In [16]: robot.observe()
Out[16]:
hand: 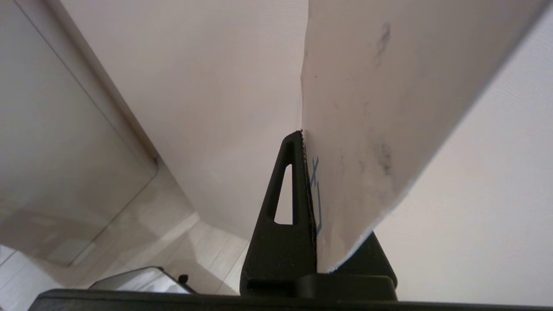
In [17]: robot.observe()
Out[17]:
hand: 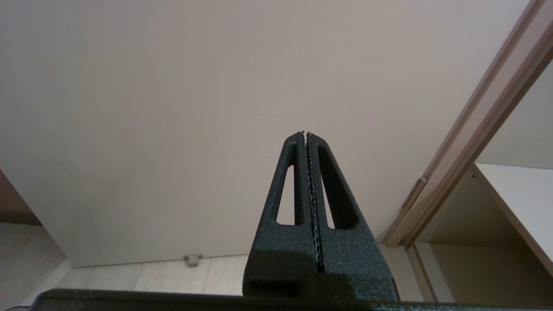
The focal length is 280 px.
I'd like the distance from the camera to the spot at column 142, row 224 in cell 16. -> It's about 98.8 centimetres away.
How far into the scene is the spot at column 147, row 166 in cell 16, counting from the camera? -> Around 104.0 centimetres.
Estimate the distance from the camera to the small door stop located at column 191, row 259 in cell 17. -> About 78.2 centimetres from the camera.
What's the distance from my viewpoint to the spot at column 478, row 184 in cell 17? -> 65.8 centimetres or so.
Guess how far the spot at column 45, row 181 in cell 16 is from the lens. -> Roughly 73.5 centimetres from the viewpoint.
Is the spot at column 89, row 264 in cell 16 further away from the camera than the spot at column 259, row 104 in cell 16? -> yep
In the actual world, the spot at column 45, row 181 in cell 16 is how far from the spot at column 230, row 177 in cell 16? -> 56.0 centimetres
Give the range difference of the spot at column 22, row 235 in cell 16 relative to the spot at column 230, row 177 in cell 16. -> Around 19.0 centimetres, I think.
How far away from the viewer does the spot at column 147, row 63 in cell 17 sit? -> Maybe 43.2 centimetres.
